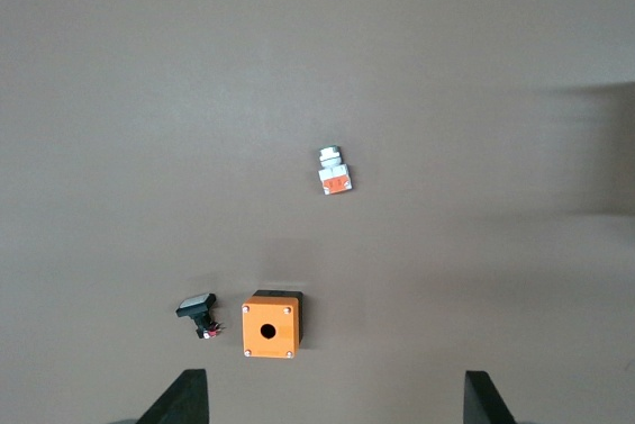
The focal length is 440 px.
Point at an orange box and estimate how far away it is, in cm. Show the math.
Pixel: (273, 310)
Edges: (242, 323), (301, 324)
Apparent size = √((301 - 242)² + (324 - 323)²) = 59 px
Physical size ≈ 8.0 cm
Distance = focal length × physical size / apparent size = 440 × 8.0 / 59 = 59.7 cm
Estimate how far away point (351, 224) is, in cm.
62.6
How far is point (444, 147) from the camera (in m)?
0.598
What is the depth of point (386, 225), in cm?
62.2
